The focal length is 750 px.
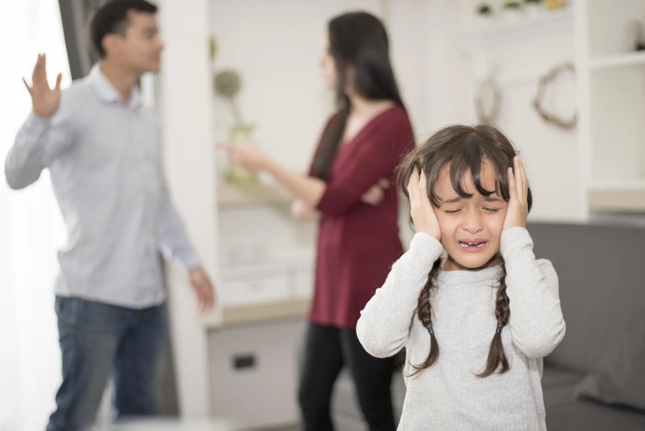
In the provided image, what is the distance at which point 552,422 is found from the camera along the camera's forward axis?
199 centimetres

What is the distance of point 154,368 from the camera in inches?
89.2

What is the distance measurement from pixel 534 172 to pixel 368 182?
1718 millimetres

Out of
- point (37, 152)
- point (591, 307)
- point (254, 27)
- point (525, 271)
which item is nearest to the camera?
point (525, 271)

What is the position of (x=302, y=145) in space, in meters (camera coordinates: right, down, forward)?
(-0.10, -0.35, 3.73)

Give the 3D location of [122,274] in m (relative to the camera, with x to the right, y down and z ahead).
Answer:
(-0.56, 0.16, 2.09)

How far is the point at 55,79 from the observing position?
8.97 feet

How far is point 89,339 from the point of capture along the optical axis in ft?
6.63

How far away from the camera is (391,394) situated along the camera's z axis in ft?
6.70

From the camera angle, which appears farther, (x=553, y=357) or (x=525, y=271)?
(x=553, y=357)

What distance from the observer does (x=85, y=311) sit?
2.03 m

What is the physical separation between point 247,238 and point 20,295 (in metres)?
1.16

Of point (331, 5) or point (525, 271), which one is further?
point (331, 5)

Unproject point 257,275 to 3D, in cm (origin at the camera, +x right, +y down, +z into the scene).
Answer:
(-29, 27, 336)

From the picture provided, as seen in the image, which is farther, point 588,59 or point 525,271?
point 588,59

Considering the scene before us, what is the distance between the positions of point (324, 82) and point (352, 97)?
5.18 feet

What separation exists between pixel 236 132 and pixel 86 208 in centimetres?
137

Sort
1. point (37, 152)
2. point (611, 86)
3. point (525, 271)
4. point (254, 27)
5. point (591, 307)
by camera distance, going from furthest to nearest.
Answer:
point (254, 27), point (611, 86), point (591, 307), point (37, 152), point (525, 271)

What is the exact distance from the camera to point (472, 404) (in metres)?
1.29

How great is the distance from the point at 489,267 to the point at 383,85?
34.7 inches

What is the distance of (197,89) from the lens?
10.2 ft

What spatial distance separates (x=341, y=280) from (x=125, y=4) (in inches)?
40.8

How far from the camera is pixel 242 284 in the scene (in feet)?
10.9
